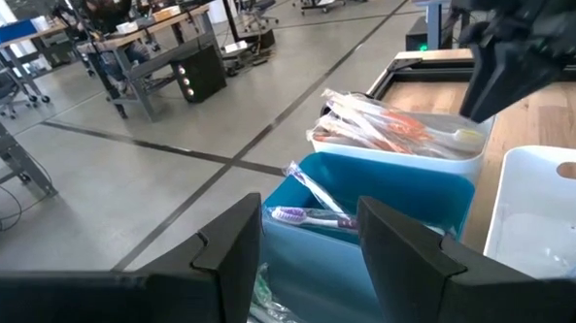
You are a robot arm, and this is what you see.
camera-to-point at [94, 97] distance: 15ft
camera-to-point at [17, 30] distance: 14ft
camera-to-point at [75, 250] distance: 6ft
camera-to-point at [137, 101] distance: 11ft
the point at [173, 306] or the point at [386, 216] in front: the point at [173, 306]
the point at [380, 180] ↔ the point at [173, 306] distance: 1ft
distance the point at [75, 250] to the point at [94, 97]: 11ft
